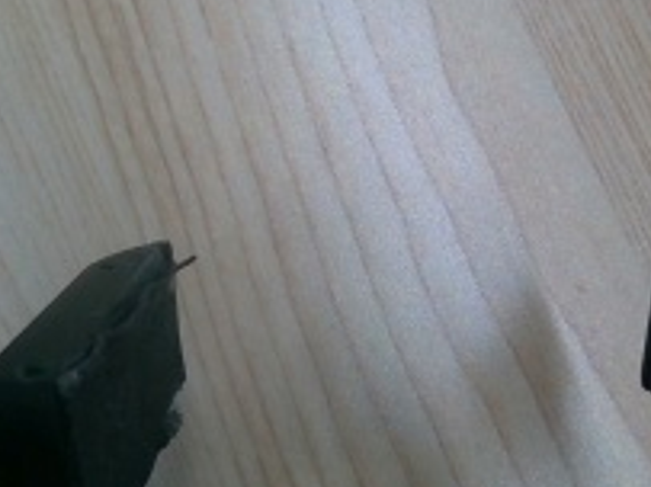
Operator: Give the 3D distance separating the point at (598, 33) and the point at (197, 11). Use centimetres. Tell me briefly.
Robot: About 8.1 cm.
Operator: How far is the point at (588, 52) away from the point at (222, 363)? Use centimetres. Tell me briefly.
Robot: About 9.5 cm, straight-line.
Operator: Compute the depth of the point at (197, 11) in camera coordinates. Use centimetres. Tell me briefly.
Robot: Estimated at 14.0 cm.
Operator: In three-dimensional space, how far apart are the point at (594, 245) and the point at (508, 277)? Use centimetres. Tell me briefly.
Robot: 1.9 cm or so.
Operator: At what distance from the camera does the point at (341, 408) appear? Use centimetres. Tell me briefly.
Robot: Estimated at 12.8 cm.
